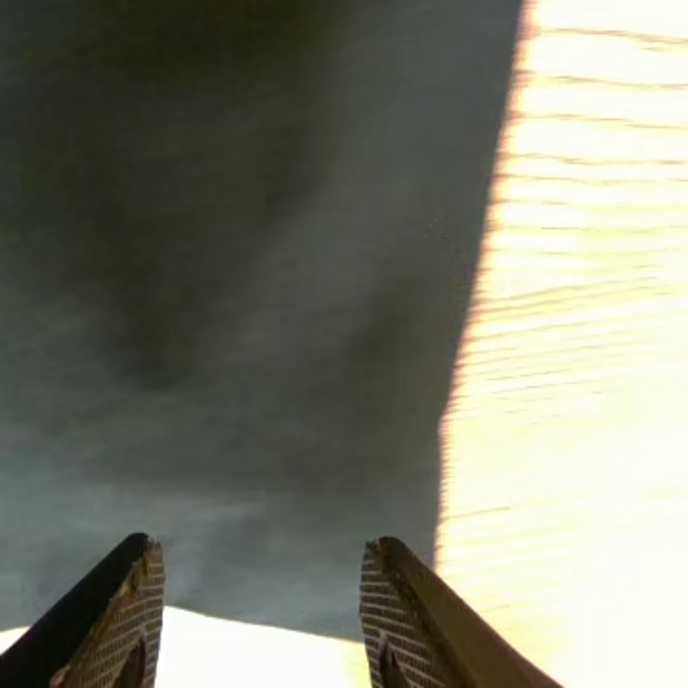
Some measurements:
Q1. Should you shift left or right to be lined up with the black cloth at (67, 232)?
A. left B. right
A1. A.

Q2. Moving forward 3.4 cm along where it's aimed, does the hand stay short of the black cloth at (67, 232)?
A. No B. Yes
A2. B.

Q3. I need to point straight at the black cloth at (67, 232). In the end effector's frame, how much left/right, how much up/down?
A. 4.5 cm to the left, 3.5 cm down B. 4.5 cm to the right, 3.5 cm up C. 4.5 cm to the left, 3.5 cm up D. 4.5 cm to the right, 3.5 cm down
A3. C.

